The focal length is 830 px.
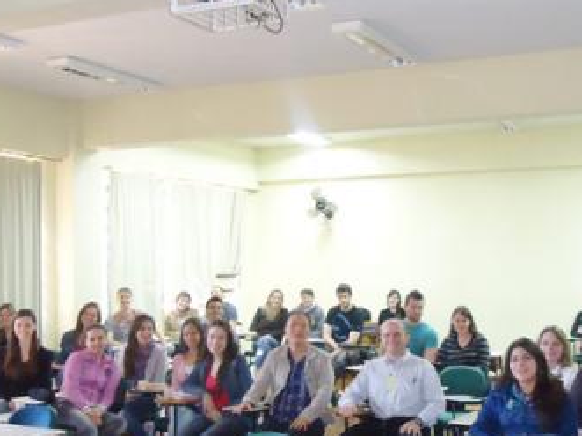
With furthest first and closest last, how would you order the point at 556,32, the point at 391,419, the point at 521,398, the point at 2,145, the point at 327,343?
the point at 327,343
the point at 2,145
the point at 556,32
the point at 391,419
the point at 521,398

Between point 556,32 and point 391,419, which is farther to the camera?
point 556,32

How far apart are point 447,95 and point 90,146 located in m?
4.09

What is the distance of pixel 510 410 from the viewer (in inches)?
173

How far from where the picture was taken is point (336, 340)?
11.0 metres

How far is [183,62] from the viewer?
765 centimetres

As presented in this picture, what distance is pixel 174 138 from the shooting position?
359 inches

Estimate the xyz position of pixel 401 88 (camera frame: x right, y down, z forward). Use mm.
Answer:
(1072, -1237, 8025)

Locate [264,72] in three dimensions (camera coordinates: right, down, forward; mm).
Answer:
(-249, -1400, 8165)

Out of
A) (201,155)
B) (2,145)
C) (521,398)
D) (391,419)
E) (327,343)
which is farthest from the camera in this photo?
(201,155)

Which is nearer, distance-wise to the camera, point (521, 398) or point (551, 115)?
point (521, 398)

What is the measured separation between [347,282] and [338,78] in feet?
16.9

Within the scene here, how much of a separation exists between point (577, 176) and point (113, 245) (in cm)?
634

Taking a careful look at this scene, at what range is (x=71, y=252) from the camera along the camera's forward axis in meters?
9.23

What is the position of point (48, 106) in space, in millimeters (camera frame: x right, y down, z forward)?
(-2599, -1188, 9117)

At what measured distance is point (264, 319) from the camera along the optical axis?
35.9ft

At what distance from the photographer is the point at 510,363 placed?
4.41 meters

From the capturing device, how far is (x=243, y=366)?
6.04 m

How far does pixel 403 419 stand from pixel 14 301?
16.5 ft

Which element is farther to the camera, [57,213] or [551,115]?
[57,213]

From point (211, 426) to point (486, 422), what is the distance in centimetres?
208

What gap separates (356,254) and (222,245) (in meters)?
2.06

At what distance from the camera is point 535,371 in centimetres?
433
